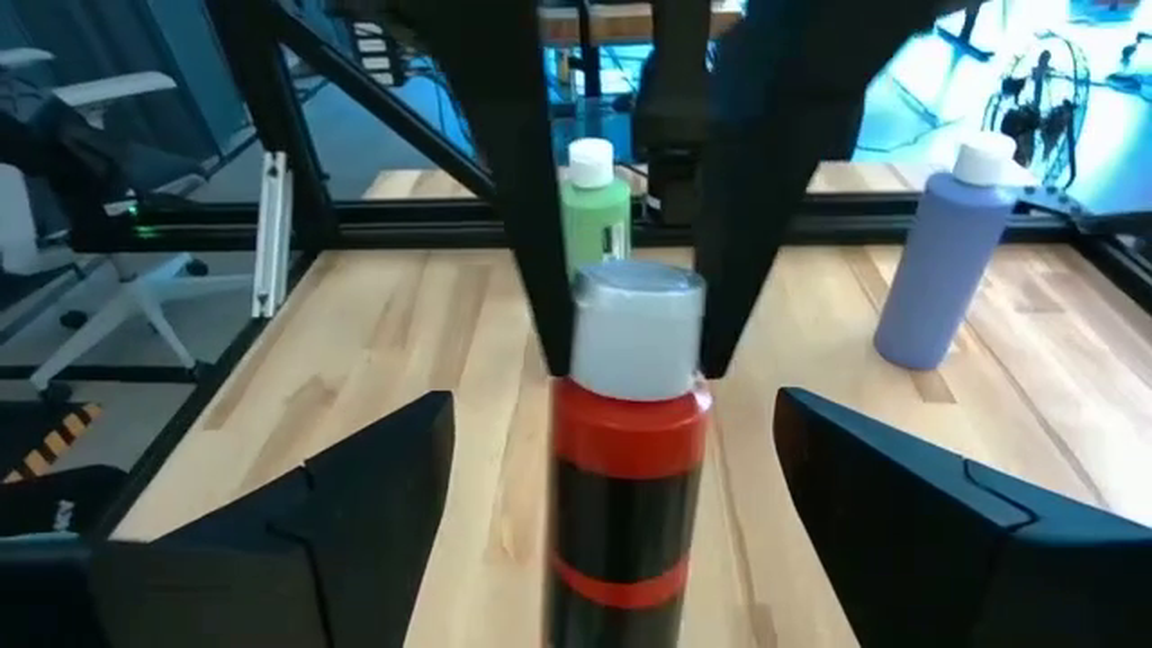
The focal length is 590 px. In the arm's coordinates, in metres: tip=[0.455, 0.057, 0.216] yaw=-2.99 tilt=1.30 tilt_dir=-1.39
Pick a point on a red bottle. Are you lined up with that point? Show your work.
Red bottle: pixel (627, 477)
Going straight down, the gripper lands at: (629, 417)
Error right in the image ~ -0.001 m
Error up in the image ~ -0.007 m
Image right, in the arm's axes = (cos(yaw), sin(yaw)) = (cos(-2.99), sin(-2.99)) = (-0.989, -0.151)
Image up, in the arm's axes = (-sin(yaw), cos(yaw)) = (0.151, -0.989)
Move = error right * image right + error up * image up = -0.001 * (-0.989, -0.151) + (-0.007) * (0.151, -0.989) = (0.000, 0.007) m
Goal = tip + move = (0.455, 0.057) + (0.000, 0.007) = (0.455, 0.064) m
Distance to move = sqrt(0.000**2 + 0.007**2) = 0.007 m
Lined up (within 0.02 m)? 0.007 < 0.02, so yes
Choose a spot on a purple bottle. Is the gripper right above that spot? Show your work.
Purple bottle: pixel (947, 252)
Going straight down, the gripper lands at: (629, 417)
Error right in the image ~ 0.216 m
Error up in the image ~ 0.246 m
Image right, in the arm's axes = (cos(yaw), sin(yaw)) = (cos(-2.99), sin(-2.99)) = (-0.989, -0.151)
Image up, in the arm's axes = (-sin(yaw), cos(yaw)) = (0.151, -0.989)
Move = error right * image right + error up * image up = 0.216 * (-0.989, -0.151) + 0.246 * (0.151, -0.989) = (-0.176, -0.276) m
Goal = tip + move = (0.455, 0.057) + (-0.176, -0.276) = (0.279, -0.219) m
Distance to move = sqrt((-0.176)**2 + (-0.276)**2) = 0.327 m
Lined up (within 0.02 m)? 0.327 >= 0.02, so no
